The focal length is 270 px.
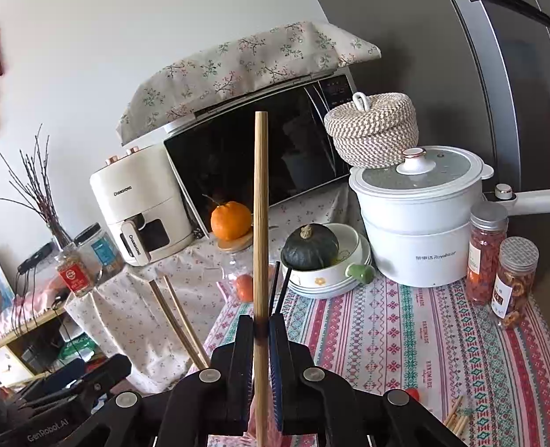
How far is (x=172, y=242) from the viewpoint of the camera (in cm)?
66.4

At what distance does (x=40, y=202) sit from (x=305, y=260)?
91.0 cm

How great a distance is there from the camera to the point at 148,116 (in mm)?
463

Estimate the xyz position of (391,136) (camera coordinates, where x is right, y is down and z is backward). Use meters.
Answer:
(0.182, -0.139, -0.383)

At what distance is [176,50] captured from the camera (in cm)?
71.7

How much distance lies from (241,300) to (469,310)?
1.401ft

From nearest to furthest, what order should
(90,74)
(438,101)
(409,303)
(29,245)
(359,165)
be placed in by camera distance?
1. (409,303)
2. (359,165)
3. (438,101)
4. (90,74)
5. (29,245)

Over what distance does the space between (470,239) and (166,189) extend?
0.652 m

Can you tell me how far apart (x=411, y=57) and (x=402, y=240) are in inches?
19.17

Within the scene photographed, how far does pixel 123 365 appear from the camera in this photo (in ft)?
0.595

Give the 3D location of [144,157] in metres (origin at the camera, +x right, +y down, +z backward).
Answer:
(-0.318, -0.169, -0.600)

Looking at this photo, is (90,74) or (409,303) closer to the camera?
(409,303)

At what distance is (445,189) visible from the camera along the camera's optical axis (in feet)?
0.972

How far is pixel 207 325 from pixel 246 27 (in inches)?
37.80

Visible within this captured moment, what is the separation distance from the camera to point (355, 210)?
2.311 feet

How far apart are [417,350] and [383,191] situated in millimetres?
224

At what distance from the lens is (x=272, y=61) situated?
504mm

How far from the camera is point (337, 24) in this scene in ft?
2.324

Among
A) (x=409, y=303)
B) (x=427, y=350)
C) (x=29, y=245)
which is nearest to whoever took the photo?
(x=427, y=350)

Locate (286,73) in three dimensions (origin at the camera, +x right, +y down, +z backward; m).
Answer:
(0.027, -0.317, -0.510)

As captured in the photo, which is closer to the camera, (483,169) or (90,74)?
(483,169)

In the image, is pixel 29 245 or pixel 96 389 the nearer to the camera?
pixel 96 389

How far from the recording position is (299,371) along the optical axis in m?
0.073
